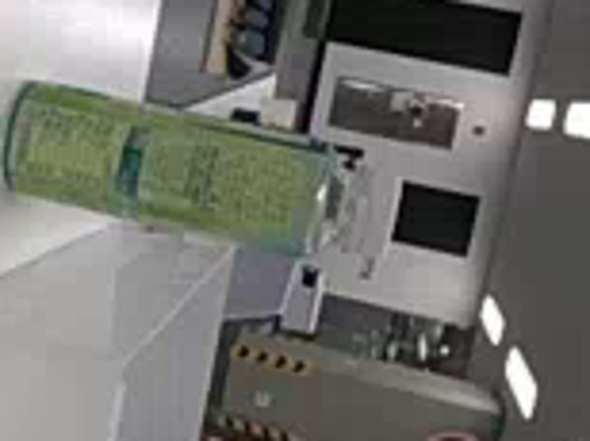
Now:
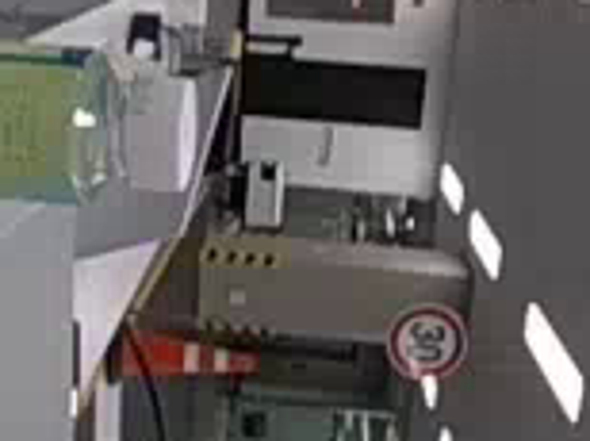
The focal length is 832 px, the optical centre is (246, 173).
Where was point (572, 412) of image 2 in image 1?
out of view
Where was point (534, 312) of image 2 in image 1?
out of view
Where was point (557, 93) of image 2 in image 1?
out of view
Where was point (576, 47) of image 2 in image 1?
out of view
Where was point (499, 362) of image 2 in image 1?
out of view
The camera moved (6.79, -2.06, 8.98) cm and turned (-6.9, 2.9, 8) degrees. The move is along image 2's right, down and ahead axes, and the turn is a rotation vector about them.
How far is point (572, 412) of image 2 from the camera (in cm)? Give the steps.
Match in image 1: out of view, so can't triangulate
Depth ≈ 499.0 cm
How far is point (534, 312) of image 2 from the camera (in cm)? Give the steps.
Match in image 1: out of view, so can't triangulate
Depth ≈ 604.1 cm
